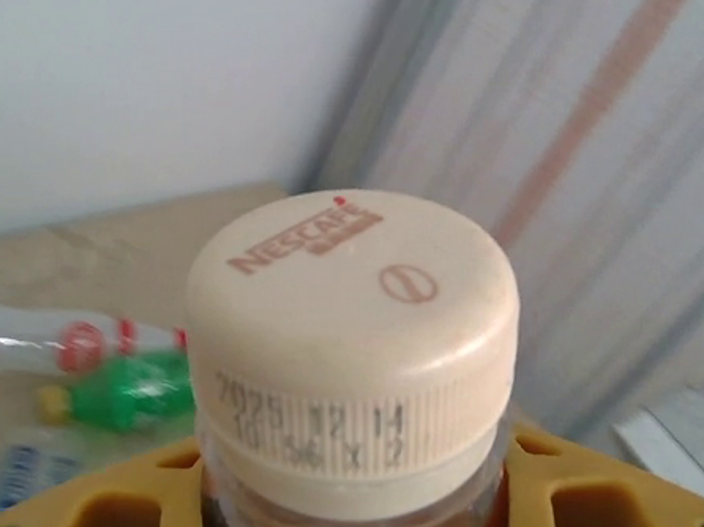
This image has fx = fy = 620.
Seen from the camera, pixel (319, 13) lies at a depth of 0.76 m.
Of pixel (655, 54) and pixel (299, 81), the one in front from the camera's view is pixel (655, 54).
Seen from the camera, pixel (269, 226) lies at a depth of 0.07 m.
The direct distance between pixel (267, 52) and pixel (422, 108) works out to 0.22 m.
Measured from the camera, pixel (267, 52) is 0.75 m away.
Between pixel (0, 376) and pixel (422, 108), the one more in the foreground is pixel (0, 376).
